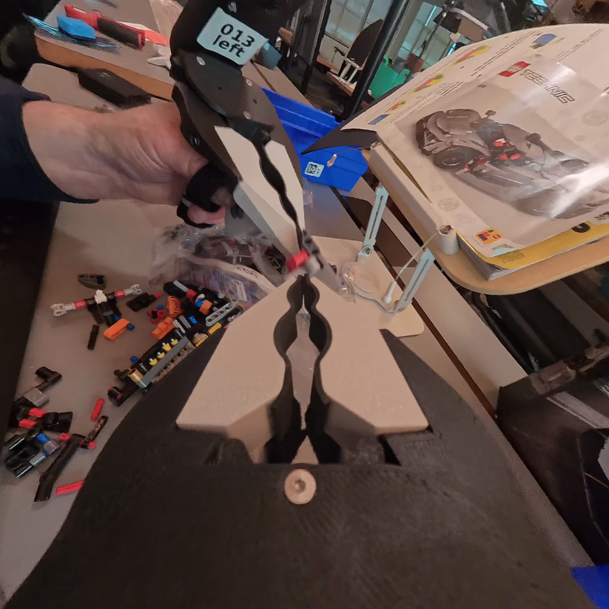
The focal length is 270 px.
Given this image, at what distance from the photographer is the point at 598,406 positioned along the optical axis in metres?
0.293

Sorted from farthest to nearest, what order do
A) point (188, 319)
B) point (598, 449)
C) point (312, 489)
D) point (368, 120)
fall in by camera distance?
1. point (368, 120)
2. point (598, 449)
3. point (188, 319)
4. point (312, 489)

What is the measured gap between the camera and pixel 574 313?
38.05 inches

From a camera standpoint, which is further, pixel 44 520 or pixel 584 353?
pixel 584 353

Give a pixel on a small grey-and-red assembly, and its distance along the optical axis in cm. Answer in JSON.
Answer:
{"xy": [306, 257], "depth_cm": 17.6}

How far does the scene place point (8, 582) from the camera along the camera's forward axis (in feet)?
0.481

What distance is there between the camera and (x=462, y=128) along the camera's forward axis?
1.044 feet

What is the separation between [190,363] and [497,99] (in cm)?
43.8

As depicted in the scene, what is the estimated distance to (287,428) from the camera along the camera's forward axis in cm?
25.9

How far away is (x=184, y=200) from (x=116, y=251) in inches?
5.52

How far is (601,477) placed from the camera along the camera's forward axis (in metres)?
0.293

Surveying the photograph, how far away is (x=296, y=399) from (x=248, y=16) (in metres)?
0.304

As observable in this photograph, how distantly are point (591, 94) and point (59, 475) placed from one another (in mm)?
579

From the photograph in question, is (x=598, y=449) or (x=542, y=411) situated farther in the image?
(x=542, y=411)

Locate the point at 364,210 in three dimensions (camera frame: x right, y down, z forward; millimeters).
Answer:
(151, -238, 672)

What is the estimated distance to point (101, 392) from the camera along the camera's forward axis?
0.718 ft

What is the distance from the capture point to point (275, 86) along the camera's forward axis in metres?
1.029

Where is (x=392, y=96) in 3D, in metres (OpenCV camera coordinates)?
(0.164, -0.389, 0.497)
